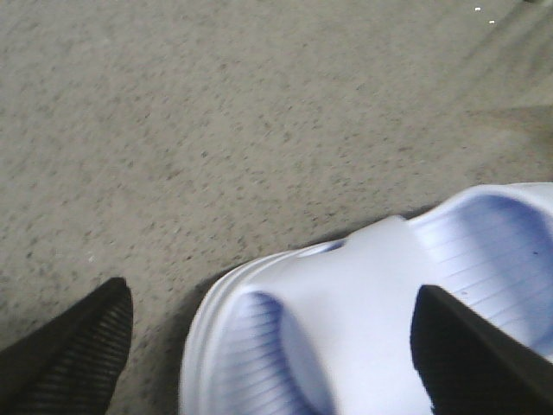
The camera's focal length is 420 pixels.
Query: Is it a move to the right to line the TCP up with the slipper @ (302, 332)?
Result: Yes
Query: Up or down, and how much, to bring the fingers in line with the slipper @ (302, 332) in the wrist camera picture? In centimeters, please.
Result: Offset is 3 centimetres down.
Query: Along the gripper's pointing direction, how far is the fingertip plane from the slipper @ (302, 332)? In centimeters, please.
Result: 3 centimetres.
